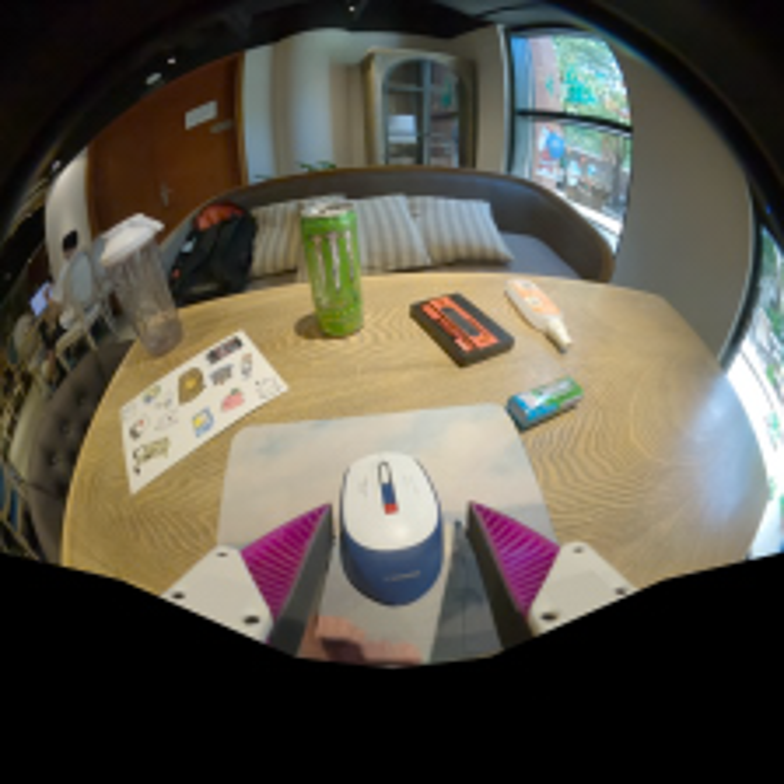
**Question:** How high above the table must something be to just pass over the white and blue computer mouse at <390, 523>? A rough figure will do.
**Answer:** 5 cm

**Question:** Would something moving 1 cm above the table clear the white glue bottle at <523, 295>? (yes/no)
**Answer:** no

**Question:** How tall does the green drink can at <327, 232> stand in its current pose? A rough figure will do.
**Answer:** 15 cm

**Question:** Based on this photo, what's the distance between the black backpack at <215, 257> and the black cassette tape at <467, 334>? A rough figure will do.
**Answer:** 104 cm

